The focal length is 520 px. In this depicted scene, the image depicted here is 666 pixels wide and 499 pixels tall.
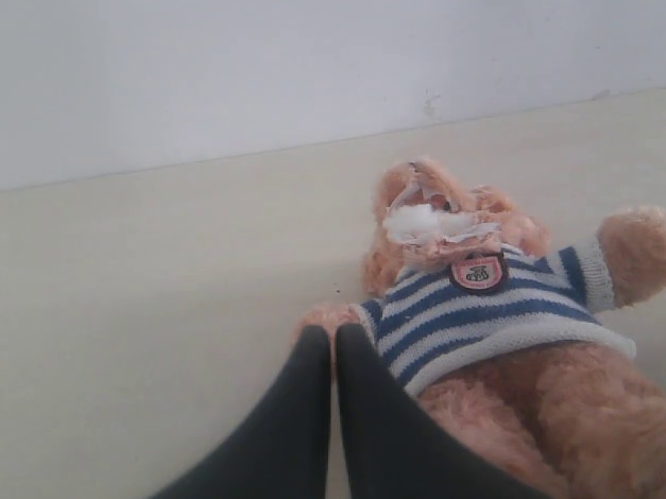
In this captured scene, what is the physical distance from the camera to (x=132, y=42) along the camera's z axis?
0.559 metres

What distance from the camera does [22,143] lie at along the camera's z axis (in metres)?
0.617

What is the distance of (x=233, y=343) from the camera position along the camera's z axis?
1.290 feet

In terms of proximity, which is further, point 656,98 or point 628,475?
point 656,98

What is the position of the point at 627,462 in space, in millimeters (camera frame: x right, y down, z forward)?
(106, 77, 195)

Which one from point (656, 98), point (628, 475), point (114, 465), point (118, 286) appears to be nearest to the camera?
point (628, 475)

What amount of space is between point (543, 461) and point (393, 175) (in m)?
0.202

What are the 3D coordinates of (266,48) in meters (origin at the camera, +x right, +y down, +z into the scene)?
(-0.076, -0.228, 0.583)

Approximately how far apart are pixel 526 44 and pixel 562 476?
0.549 metres

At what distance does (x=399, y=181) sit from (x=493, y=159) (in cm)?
26.2

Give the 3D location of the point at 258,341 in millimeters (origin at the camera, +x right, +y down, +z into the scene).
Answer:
(-55, 68, 392)

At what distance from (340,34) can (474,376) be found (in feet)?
1.488

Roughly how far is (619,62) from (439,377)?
57.8cm

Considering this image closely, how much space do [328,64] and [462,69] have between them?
165 millimetres

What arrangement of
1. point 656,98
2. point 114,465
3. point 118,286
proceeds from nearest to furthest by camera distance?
point 114,465 < point 118,286 < point 656,98

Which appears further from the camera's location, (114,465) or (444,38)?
(444,38)

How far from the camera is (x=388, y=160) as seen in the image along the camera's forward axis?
24.05 inches

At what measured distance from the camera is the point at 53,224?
0.579 m

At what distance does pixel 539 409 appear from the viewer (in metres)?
0.237

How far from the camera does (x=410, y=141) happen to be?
25.33 inches

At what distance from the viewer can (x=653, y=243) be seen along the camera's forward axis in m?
0.278

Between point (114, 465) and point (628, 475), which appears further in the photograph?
point (114, 465)

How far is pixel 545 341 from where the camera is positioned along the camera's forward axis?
248 mm
